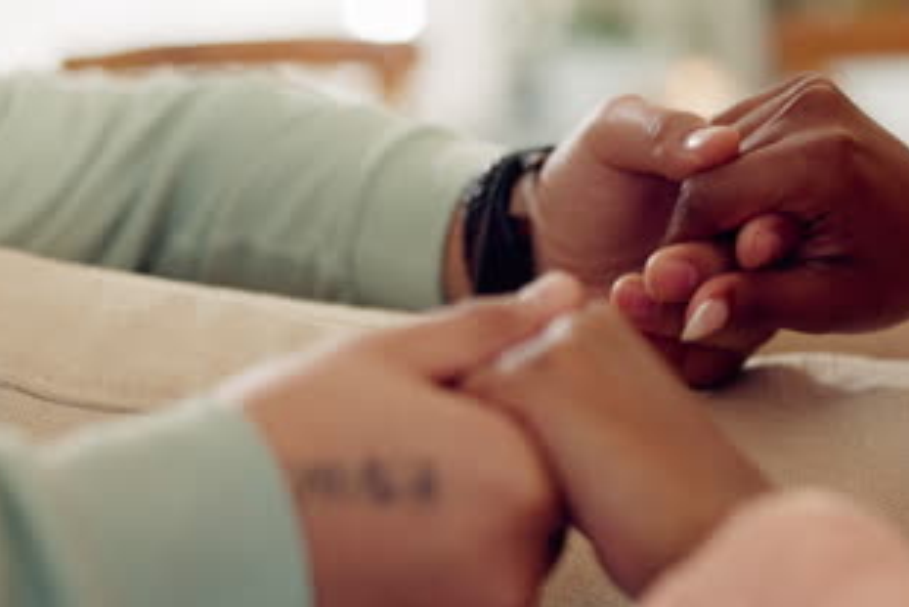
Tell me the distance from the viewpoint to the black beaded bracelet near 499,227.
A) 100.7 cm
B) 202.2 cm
A) 100.7 cm
